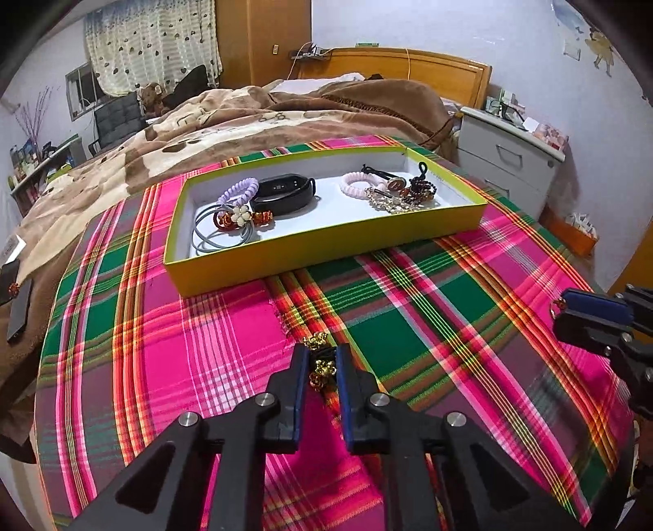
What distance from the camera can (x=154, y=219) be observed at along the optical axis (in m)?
0.235

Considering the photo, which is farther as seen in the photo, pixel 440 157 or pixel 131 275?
pixel 440 157

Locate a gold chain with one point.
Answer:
(387, 202)

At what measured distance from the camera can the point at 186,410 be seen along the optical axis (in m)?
0.110

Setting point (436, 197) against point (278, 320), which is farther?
point (436, 197)

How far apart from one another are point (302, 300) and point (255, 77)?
2.030 metres

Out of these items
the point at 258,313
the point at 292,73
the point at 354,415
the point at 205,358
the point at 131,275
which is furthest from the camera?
the point at 292,73

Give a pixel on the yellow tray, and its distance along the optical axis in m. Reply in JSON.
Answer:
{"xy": [327, 241], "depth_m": 0.168}

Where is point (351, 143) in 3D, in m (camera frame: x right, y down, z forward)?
(0.048, -0.247, 0.384)

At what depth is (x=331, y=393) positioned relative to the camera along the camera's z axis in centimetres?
12.2

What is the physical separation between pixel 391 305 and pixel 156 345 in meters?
0.158

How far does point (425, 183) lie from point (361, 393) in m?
0.237

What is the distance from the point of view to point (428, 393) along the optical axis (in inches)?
4.71

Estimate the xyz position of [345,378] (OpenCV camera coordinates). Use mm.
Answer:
(8, 36, 92)

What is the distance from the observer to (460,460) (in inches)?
1.86

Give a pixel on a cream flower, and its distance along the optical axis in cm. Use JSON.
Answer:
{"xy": [240, 216], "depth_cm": 18.9}

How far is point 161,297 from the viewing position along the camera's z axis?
0.527 ft

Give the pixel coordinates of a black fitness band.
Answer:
(285, 193)

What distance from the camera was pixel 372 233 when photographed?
17.7 centimetres

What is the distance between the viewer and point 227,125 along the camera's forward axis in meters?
0.738

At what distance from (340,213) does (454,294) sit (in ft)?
0.404

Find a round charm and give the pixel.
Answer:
(387,178)

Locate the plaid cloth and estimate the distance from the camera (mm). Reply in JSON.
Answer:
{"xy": [408, 326], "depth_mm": 148}
